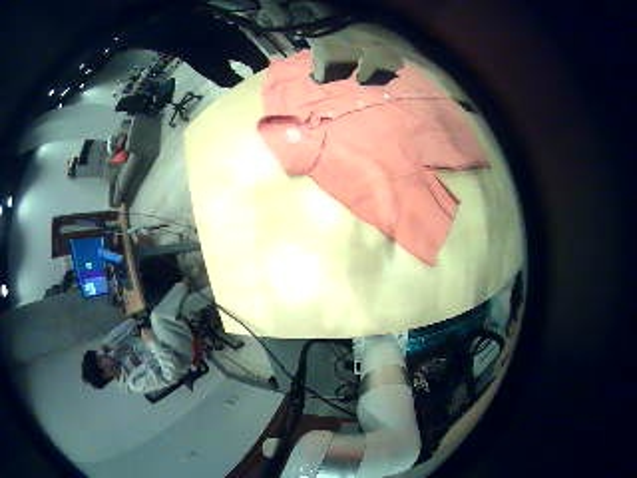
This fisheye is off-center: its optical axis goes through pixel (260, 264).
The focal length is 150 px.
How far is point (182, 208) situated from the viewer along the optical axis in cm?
165.3

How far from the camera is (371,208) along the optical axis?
0.212 m

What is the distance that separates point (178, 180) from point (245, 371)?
2.532 metres

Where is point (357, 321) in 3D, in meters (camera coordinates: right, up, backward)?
(0.195, -0.115, -0.257)

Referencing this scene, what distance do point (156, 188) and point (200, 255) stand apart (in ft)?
5.427

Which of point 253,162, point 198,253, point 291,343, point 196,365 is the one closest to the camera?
point 253,162

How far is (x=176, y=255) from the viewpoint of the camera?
1.734 meters

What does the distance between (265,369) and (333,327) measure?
147.1 centimetres

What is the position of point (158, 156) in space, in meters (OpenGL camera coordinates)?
(-1.776, 1.894, -1.877)

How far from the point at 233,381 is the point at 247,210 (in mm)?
2091

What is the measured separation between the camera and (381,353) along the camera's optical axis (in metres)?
0.204

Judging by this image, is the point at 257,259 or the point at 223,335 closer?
the point at 257,259

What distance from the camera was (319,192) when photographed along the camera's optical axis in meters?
0.253

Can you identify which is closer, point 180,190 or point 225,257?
point 225,257

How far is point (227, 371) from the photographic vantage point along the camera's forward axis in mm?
1739

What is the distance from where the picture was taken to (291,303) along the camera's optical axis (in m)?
0.324

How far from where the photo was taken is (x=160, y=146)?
180.6 centimetres

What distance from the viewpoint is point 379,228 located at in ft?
0.694

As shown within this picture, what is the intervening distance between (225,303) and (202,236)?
21.8 cm

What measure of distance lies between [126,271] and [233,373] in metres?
1.709

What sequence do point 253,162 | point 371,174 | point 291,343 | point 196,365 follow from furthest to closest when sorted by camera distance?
point 196,365, point 291,343, point 253,162, point 371,174

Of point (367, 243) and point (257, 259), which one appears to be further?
point (257, 259)

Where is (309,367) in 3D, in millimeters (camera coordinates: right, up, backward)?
(198, -415, -511)
